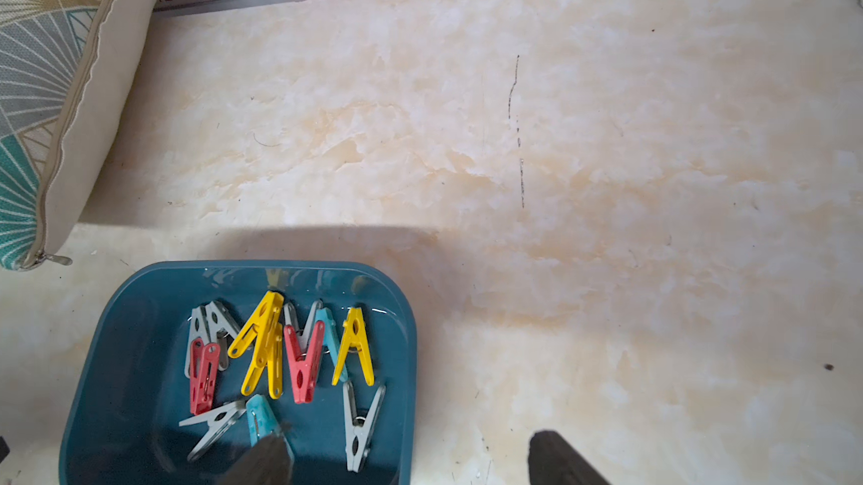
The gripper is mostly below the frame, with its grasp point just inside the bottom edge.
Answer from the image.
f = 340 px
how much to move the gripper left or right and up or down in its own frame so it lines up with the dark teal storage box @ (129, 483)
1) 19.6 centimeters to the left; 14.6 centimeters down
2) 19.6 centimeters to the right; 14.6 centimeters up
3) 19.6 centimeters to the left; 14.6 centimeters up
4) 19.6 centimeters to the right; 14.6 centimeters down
1
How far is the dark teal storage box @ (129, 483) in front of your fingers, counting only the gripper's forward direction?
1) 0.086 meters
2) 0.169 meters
1
